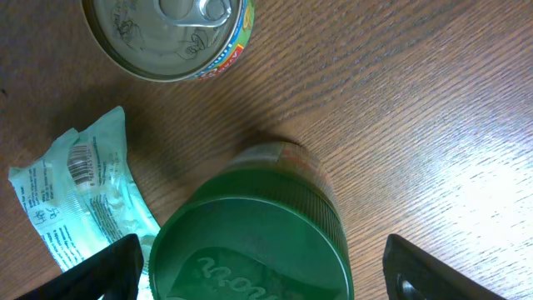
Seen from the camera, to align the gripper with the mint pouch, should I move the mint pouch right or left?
Right.
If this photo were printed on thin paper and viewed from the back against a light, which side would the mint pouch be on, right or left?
Right.
